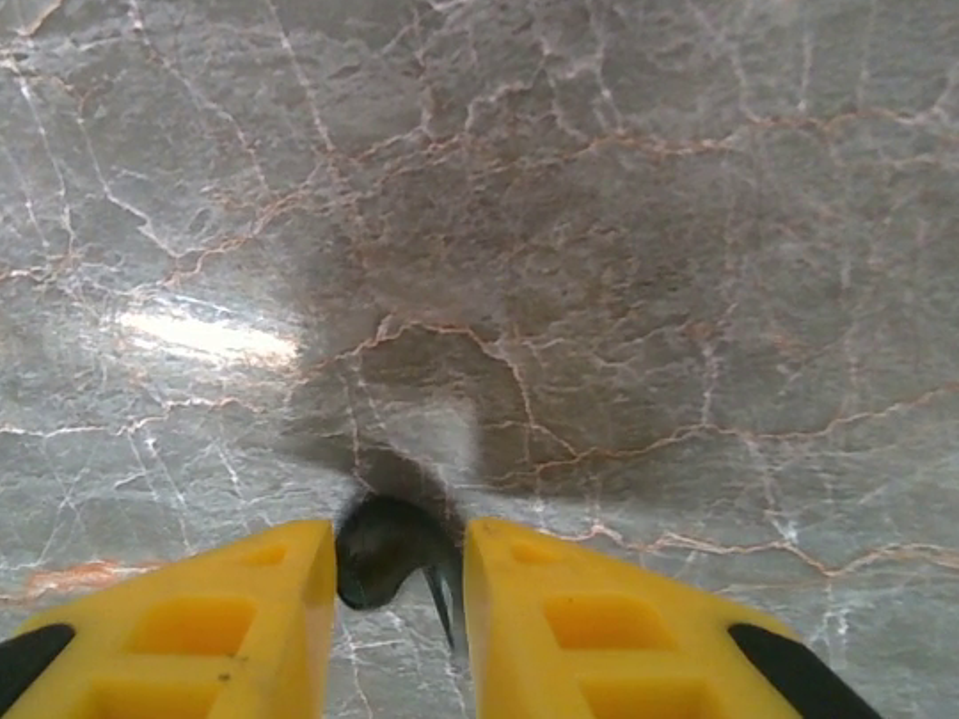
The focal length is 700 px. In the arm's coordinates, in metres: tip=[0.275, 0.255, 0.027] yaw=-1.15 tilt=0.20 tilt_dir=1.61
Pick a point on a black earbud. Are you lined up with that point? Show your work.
Black earbud: at (386, 549)
Going straight down, the gripper lands at: (414, 494)
Error right in the picture: about -0.004 m
Error up in the picture: about -0.006 m
Picture right, in the arm's axes = (cos(yaw), sin(yaw)) = (cos(-1.15), sin(-1.15)) = (0.408, -0.913)
Picture up, in the arm's axes = (-sin(yaw), cos(yaw)) = (0.913, 0.408)
Move = error right * picture right + error up * picture up = -0.004 * (0.408, -0.913) + (-0.006) * (0.913, 0.408) = (-0.007, 0.001) m
New position = tip + move = (0.275, 0.255) + (-0.007, 0.001) = (0.268, 0.256) m
Distance to move = sqrt((-0.007)^2 + 0.001^2) = 0.007 m
Lined up (within 0.02 m)? 0.007 < 0.02, so yes
